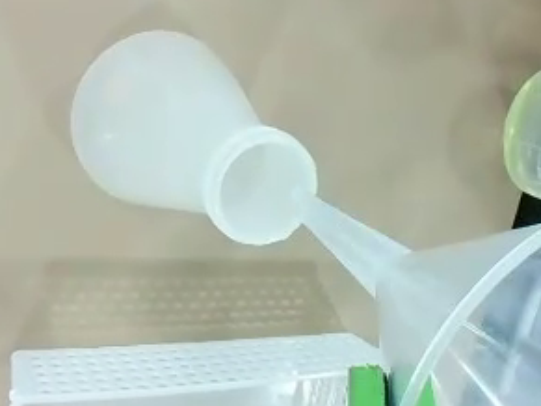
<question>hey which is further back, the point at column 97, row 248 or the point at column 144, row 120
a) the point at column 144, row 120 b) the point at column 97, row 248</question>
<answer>b</answer>
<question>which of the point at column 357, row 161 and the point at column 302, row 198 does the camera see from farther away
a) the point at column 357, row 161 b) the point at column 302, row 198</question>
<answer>a</answer>
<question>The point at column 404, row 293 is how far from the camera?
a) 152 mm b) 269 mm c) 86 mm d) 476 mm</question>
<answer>a</answer>
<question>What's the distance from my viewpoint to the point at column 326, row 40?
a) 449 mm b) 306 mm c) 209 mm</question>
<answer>a</answer>
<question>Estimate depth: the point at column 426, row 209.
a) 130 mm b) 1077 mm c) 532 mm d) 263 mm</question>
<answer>c</answer>
